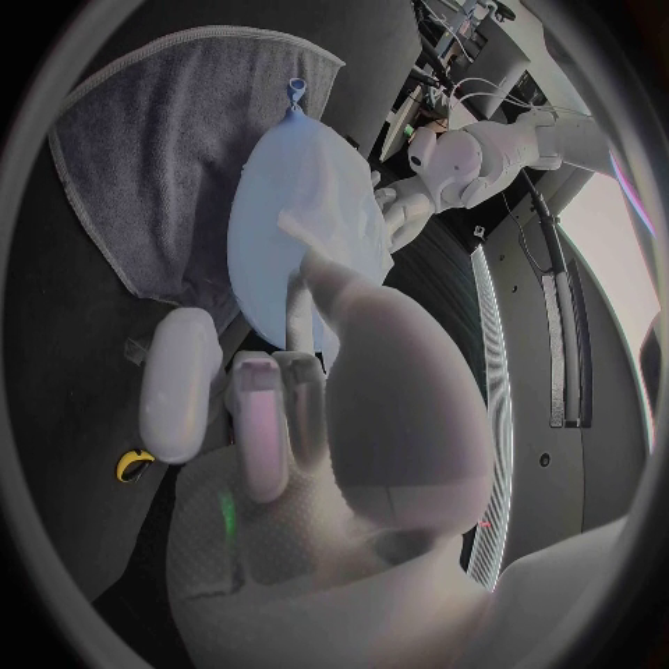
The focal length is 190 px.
est. distance the surface at x=418, y=247 to the surface at x=474, y=230: 114.0 cm
how much farther the surface at x=474, y=230 is than the surface at x=222, y=279: 153.9 cm
depth to the surface at x=480, y=304: 155.5 cm
